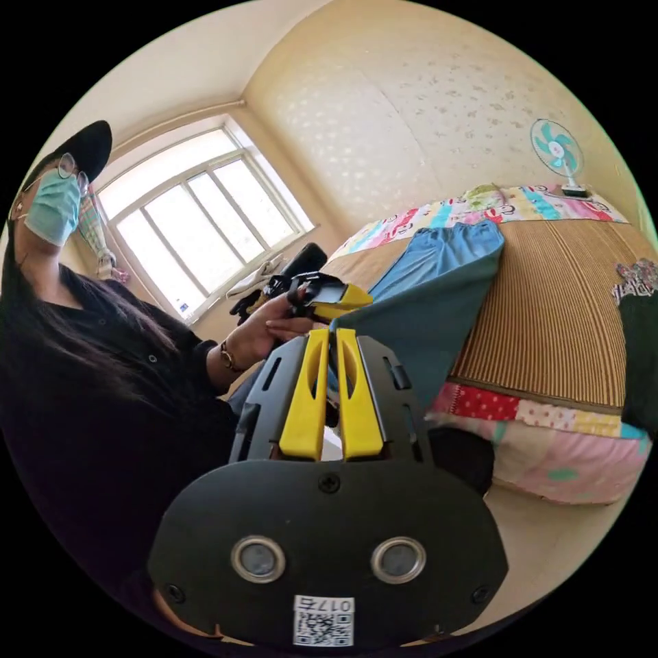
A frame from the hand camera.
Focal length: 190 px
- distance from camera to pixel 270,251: 217 centimeters
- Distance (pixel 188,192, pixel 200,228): 55 centimeters
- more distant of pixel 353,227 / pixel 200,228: pixel 353,227
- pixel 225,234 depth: 188 centimeters
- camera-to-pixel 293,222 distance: 228 centimeters
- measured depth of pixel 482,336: 36 centimeters
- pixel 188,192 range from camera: 154 centimeters
